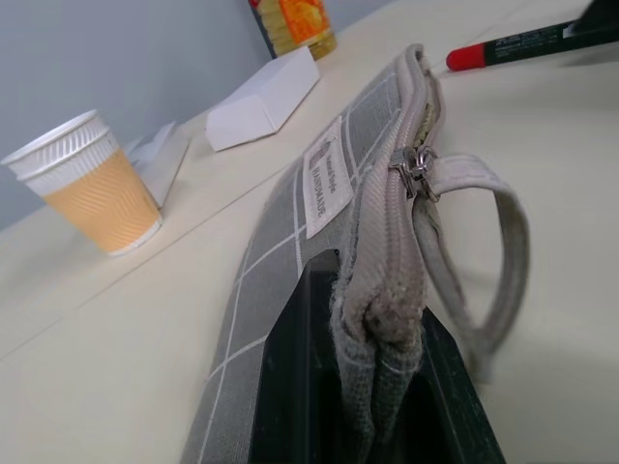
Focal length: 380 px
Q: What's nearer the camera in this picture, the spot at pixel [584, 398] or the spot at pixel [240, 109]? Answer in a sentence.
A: In the depth comparison of the spot at pixel [584, 398] and the spot at pixel [240, 109], the closer one is the spot at pixel [584, 398].
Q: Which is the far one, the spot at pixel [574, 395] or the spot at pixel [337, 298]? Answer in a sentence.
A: Comparing the spot at pixel [574, 395] with the spot at pixel [337, 298], the object at greater depth is the spot at pixel [574, 395].
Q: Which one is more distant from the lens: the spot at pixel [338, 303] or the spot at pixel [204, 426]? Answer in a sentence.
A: Between the spot at pixel [338, 303] and the spot at pixel [204, 426], the one lying at greater depth is the spot at pixel [204, 426].
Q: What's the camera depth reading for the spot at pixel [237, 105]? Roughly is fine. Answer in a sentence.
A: The range from the camera to the spot at pixel [237, 105] is 376 mm.
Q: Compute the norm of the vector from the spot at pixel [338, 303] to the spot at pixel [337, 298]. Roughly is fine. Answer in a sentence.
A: The Euclidean distance from the spot at pixel [338, 303] to the spot at pixel [337, 298] measures 1 mm.
